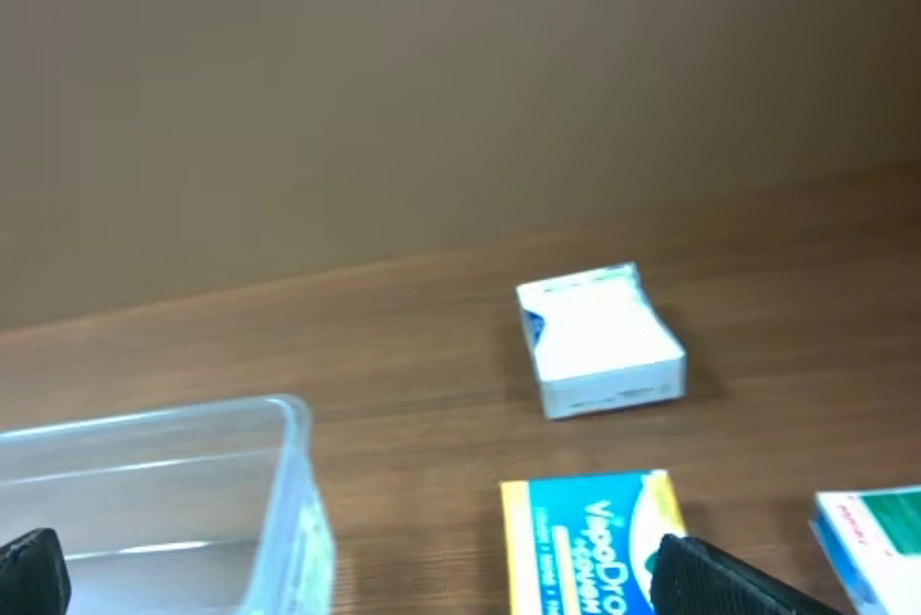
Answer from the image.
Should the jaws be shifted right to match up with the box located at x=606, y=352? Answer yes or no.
yes
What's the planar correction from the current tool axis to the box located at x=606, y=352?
13.6 cm to the right, then 9.0 cm down
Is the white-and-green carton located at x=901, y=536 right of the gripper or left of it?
right
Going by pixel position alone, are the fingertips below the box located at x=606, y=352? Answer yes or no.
yes
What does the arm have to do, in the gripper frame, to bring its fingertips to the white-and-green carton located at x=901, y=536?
21.6 cm to the right, then 10.7 cm down, then 12.4 cm forward
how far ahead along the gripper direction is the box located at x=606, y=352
26.1 cm
